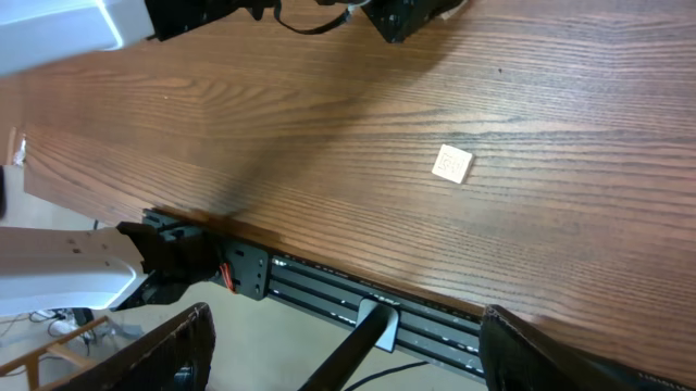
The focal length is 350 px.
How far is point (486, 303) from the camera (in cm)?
36.4
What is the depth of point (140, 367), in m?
0.063
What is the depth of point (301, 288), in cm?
44.3
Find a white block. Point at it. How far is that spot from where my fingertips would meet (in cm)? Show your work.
Where the fingertips would meet: at (344, 323), depth ≈ 9.5 cm
White block: at (452, 162), depth ≈ 33.9 cm
Forward = object depth - fingertip depth = 33.9 - 9.5 = 24.4 cm
Right of the fingertips ≈ 10.4 cm
Down from the fingertips ≈ -6.5 cm
Straight-line distance = √(forward² + right² + down²) = √(24.4² + 10.4² + (-6.5)²) = 27.3 cm
